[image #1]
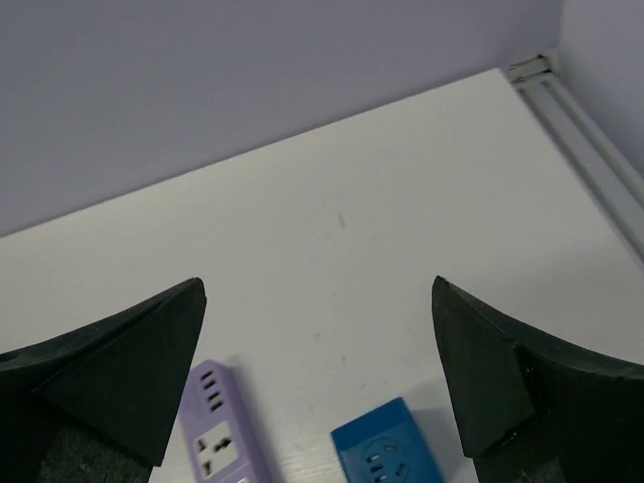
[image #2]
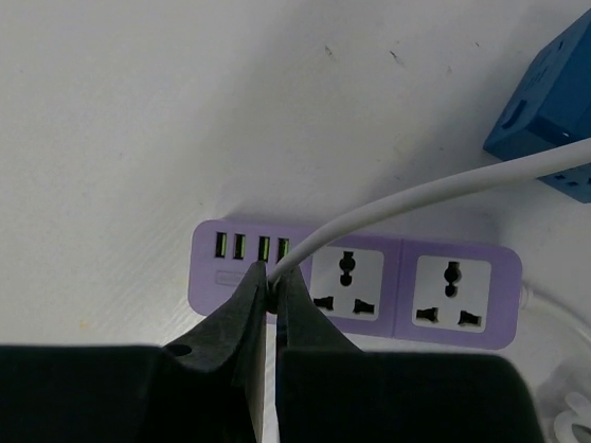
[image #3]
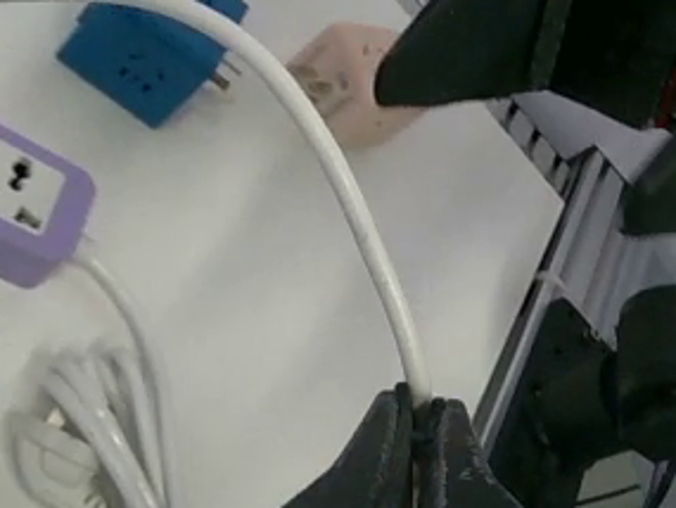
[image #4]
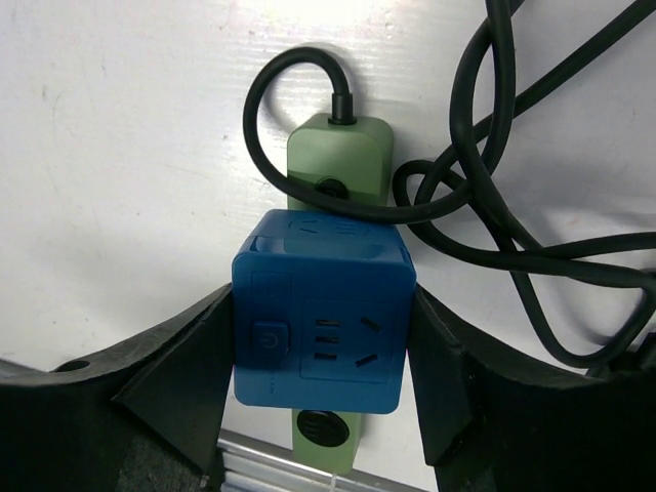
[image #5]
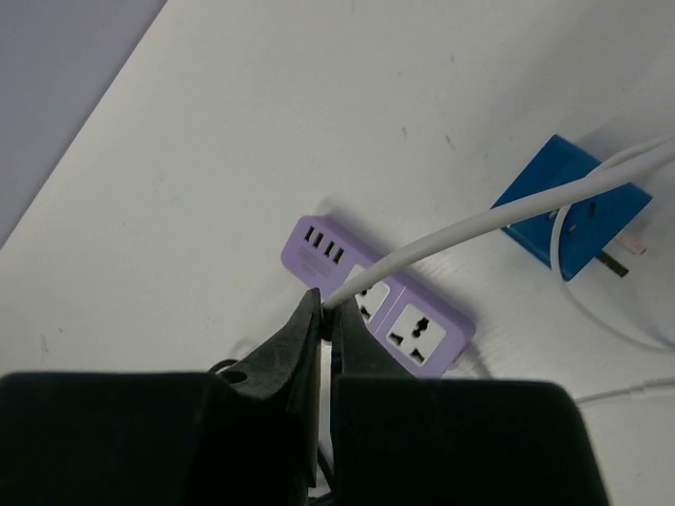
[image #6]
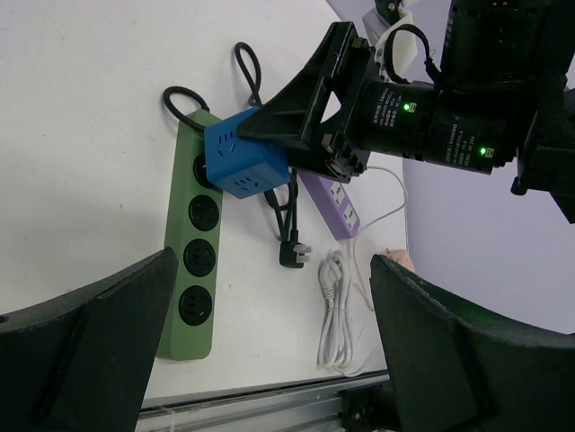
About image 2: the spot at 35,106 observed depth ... 25.0 centimetres
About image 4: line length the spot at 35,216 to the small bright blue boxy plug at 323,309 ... 27.2 centimetres
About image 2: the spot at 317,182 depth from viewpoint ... 23.3 centimetres
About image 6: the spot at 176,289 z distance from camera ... 31.3 centimetres
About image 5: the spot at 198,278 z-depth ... 42.9 centimetres
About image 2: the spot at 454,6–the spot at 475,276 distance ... 14.6 centimetres
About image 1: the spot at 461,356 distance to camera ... 11.5 centimetres
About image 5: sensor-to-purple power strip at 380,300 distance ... 30.4 centimetres
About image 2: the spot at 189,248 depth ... 24.0 centimetres
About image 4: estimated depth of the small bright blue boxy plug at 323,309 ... 13.1 centimetres
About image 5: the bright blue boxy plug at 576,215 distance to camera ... 22.0 centimetres
